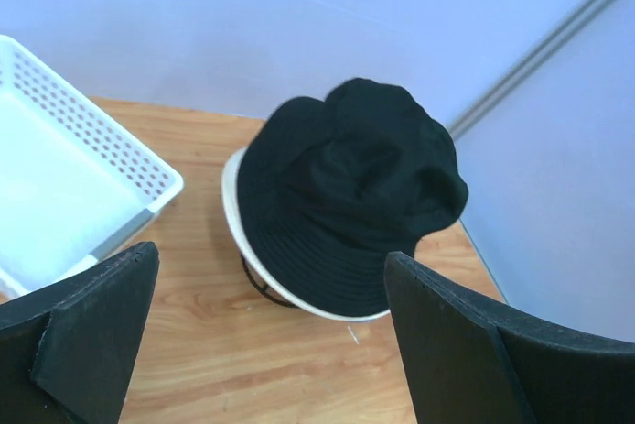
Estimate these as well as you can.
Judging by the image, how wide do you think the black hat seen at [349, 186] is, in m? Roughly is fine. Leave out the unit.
0.22
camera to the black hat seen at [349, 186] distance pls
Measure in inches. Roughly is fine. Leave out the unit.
13
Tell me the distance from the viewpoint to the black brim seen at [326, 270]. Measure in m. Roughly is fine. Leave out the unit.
0.37
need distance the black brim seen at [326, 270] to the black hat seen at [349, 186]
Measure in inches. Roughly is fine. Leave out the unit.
3
